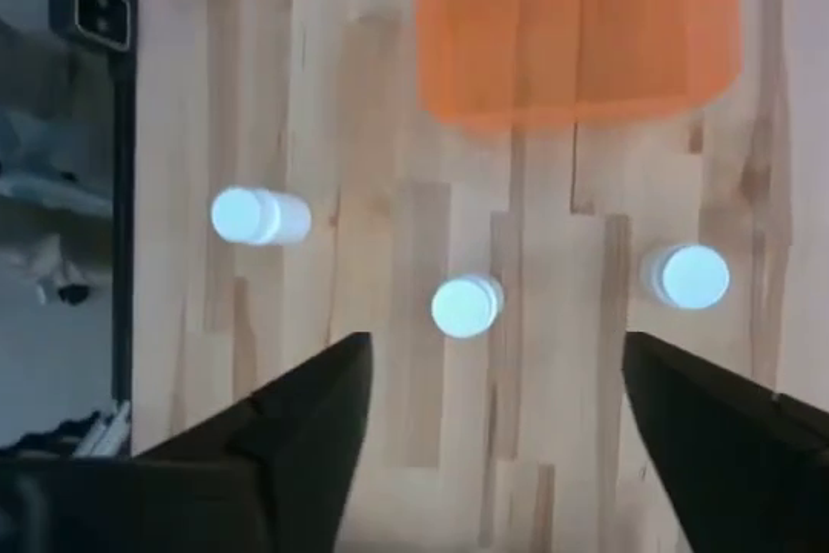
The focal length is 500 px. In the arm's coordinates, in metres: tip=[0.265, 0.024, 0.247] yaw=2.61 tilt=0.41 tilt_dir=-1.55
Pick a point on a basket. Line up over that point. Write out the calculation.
Basket: at (577, 57)
Going straight down, the gripper lands at: (557, 296)
Error right in the image ≈ 0.014 m
Error up in the image ≈ 0.170 m
Image right, in the arm's axes = (cos(yaw), sin(yaw)) = (cos(2.61), sin(2.61)) = (-0.862, 0.507)
Image up, in the arm's axes = (-sin(yaw), cos(yaw)) = (-0.507, -0.862)
Move = error right × image right + error up × image up = 0.014 × (-0.862, 0.507) + 0.170 × (-0.507, -0.862) = (-0.098, -0.139) m
Goal = tip + move = (0.265, 0.024) + (-0.098, -0.139) = (0.167, -0.115) m
Distance to move = √((-0.098)² + (-0.139)²) = 0.170 m
Lined up before the move (within 0.02 m)? 0.170 ≥ 0.02, so no
